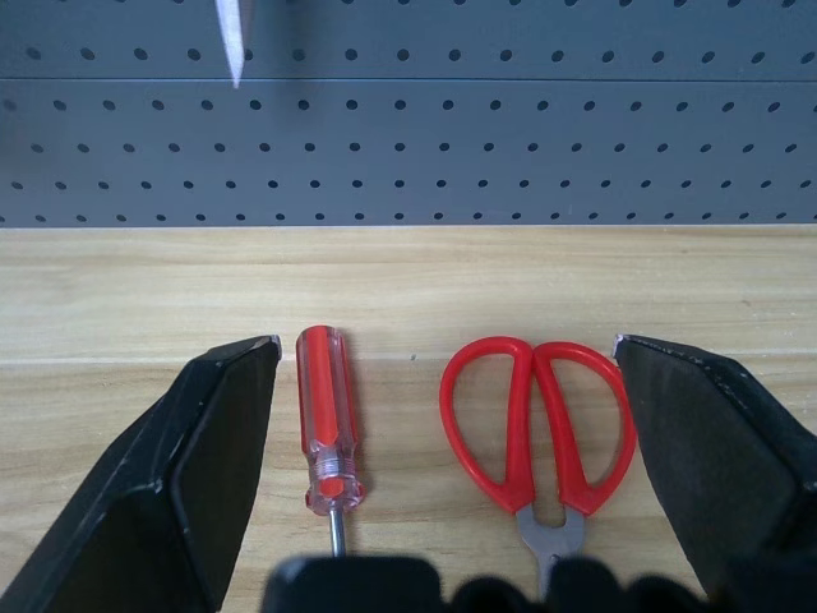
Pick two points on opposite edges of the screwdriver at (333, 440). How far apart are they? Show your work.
Actual size ≈ 2.3 cm
Edges: (301, 443), (356, 439)
Apparent size = √((356 - 301)² + (443 - 439)²) = 55 px
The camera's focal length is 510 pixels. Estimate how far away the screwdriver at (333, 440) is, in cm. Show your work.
Distance = focal length × actual size / apparent size = 510 × 2.3 / 55 = 21.3 cm
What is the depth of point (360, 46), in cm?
23.1
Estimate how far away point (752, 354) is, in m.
0.246
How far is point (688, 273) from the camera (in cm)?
28.0
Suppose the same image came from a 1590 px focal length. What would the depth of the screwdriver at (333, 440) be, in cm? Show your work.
Distance = focal length × actual size / apparent size = 1590 × 2.3 / 55 = 66.5 cm
